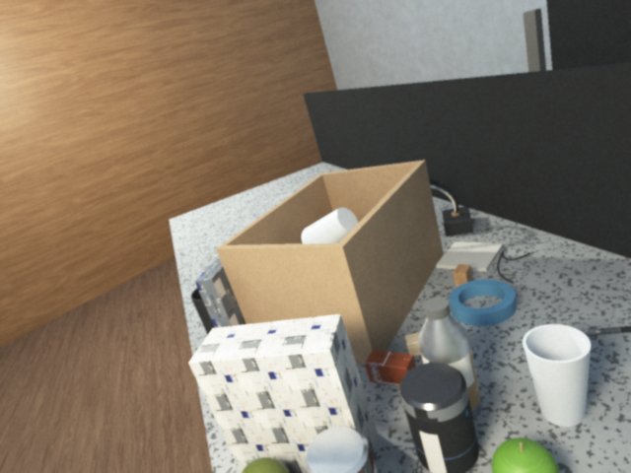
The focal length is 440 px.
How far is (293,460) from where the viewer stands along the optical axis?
55.8 centimetres

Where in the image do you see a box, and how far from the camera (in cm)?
(282,386), 50.7 cm

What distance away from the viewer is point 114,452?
5.670ft

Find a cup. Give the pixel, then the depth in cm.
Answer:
(330, 228), 80.2 cm

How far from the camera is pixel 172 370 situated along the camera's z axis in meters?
2.145

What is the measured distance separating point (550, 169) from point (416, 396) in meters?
0.609

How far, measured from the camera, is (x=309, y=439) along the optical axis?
0.535 m

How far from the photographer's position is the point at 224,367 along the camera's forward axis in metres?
0.515

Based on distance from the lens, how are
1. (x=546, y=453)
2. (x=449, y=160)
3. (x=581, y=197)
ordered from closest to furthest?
(x=546, y=453)
(x=581, y=197)
(x=449, y=160)

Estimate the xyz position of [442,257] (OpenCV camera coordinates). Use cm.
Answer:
(27.5, 4.6, 96.5)

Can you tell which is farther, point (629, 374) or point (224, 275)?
point (224, 275)

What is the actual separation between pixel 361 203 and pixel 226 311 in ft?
1.367

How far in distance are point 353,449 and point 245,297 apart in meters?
0.417

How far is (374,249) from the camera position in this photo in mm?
717

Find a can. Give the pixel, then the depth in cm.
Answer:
(440, 418), 47.3 cm

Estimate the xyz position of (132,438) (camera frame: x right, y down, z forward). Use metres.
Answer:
(-0.732, 0.807, 1.777)

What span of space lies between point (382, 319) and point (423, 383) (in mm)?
234

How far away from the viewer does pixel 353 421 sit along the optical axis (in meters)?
0.506

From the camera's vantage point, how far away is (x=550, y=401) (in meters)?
0.518

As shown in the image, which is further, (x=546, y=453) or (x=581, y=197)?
(x=581, y=197)
